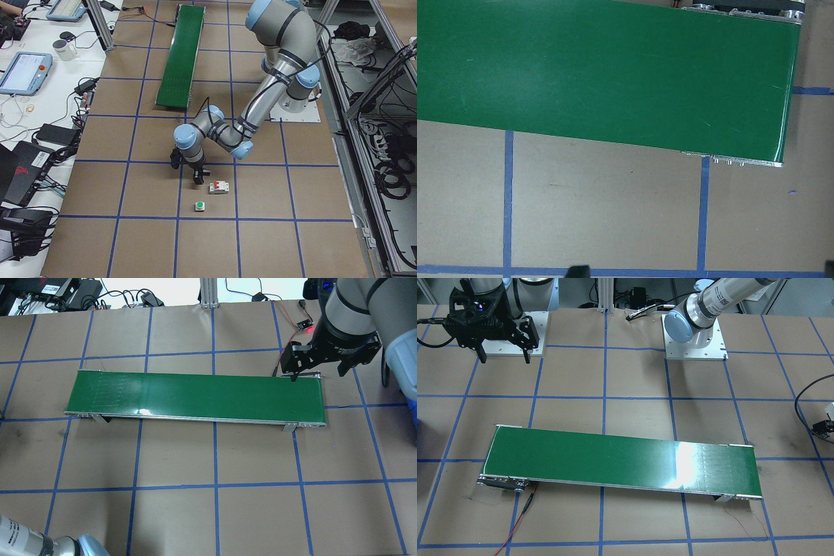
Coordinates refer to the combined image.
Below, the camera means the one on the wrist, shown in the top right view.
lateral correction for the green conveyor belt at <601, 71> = 9.3 centimeters to the left.
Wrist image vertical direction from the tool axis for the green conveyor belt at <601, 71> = Up.
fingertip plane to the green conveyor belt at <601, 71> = 25.7 centimeters.
